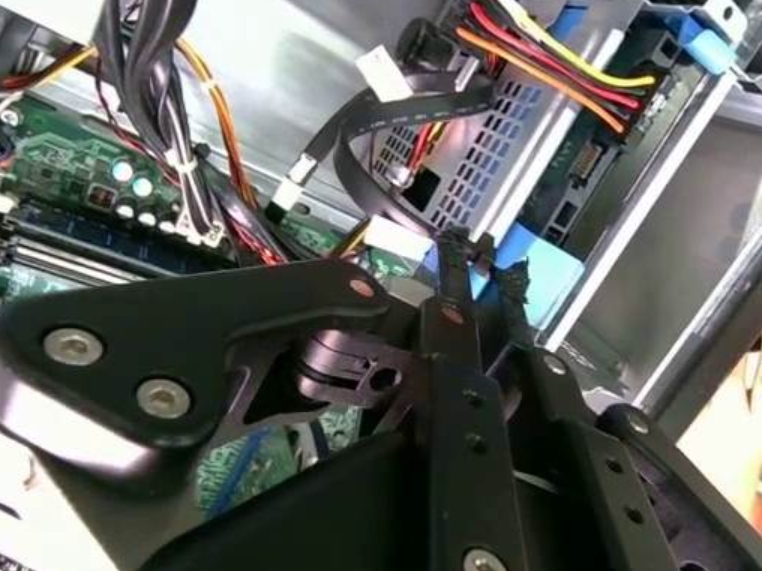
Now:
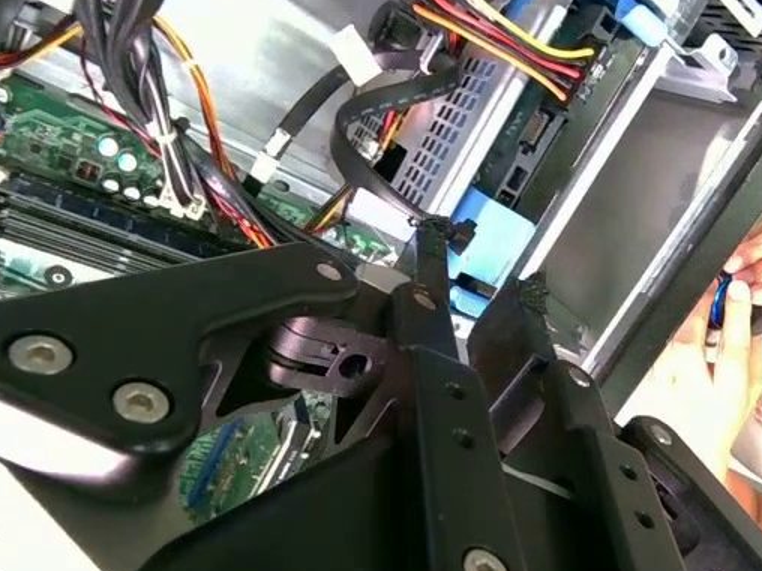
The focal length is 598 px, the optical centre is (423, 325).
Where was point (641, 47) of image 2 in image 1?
[702, 73]
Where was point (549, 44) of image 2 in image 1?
[605, 71]
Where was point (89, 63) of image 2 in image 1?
[103, 84]
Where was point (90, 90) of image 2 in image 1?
[104, 112]
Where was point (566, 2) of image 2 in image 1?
[623, 25]
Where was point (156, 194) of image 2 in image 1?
[172, 219]
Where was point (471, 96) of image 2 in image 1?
[514, 123]
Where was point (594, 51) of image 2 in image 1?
[655, 80]
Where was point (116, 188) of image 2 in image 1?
[130, 213]
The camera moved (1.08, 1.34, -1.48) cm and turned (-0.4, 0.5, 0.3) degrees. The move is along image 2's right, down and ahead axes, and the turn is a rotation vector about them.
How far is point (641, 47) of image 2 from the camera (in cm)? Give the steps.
In image 1: (702, 73)
Lens distortion: small
With the camera's turn undone = (702, 73) rotated by (0.4, -0.5, -0.3) degrees = (695, 68)
Disparity in x = 695 - 641 = 54 px
Pixels from centre = 695 - 423 = 272 px
Depth = (focal length * move right - pixels from centre * move ahead) / disparity = (598 * 1.08 - 272 * (-1.48)) / 54 = (645.84 - (-402.56)) / 54 = 1048.4 / 54 = 19.4 cm
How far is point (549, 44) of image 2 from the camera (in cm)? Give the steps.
In image 1: (605, 71)
Lens distortion: small
With the camera's turn undone = (605, 71) rotated by (0.4, -0.5, -0.3) degrees = (599, 66)
Disparity in x = 599 - 549 = 50 px
Pixels from centre = 599 - 423 = 176 px
Depth = (focal length * move right - pixels from centre * move ahead) / disparity = (598 * 1.08 - 176 * (-1.48)) / 50 = (645.84 - (-260.48)) / 50 = 906.32 / 50 = 18.1 cm
